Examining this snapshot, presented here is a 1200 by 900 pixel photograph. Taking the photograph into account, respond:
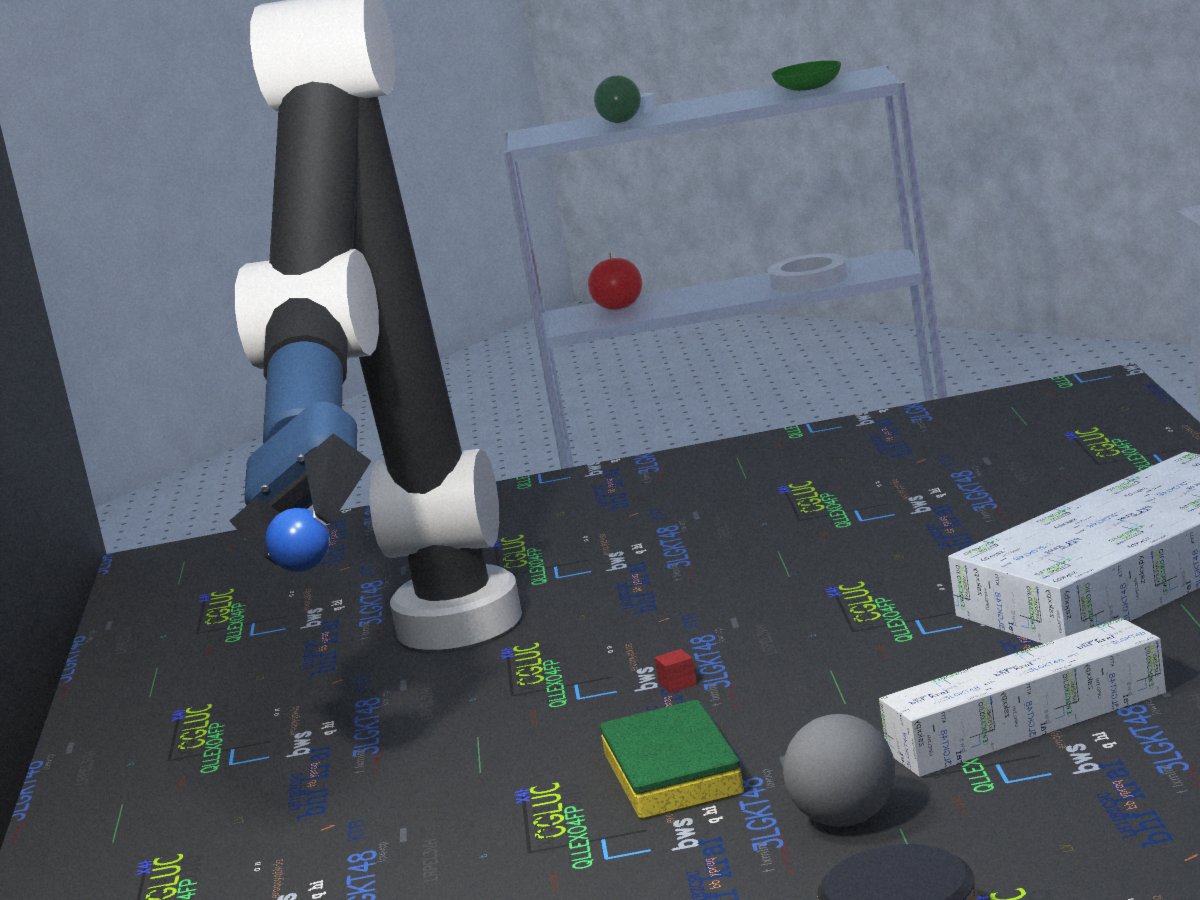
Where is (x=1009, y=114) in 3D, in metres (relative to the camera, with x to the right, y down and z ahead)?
(0.827, -0.678, 4.923)

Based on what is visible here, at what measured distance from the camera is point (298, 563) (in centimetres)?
150.1

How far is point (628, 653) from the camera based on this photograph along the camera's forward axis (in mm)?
1771

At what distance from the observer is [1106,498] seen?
1772 millimetres

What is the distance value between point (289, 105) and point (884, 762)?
0.616 m

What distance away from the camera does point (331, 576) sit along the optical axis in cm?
203.9

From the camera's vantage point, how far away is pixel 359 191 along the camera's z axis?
1.708 m

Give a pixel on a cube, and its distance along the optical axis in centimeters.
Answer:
(675, 671), 168.8 centimeters

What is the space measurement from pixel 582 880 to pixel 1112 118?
11.732ft

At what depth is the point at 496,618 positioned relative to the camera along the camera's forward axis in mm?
1835

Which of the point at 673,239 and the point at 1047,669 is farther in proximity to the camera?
the point at 673,239

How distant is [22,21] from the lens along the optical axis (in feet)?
15.730

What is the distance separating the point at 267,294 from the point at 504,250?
4.135 m

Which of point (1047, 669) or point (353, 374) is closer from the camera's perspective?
point (1047, 669)

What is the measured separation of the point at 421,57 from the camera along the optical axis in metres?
5.551

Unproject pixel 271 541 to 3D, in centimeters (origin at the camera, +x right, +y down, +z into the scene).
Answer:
(-20.2, 5.6, 150.1)

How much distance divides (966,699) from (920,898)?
236 millimetres

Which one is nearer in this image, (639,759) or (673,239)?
(639,759)
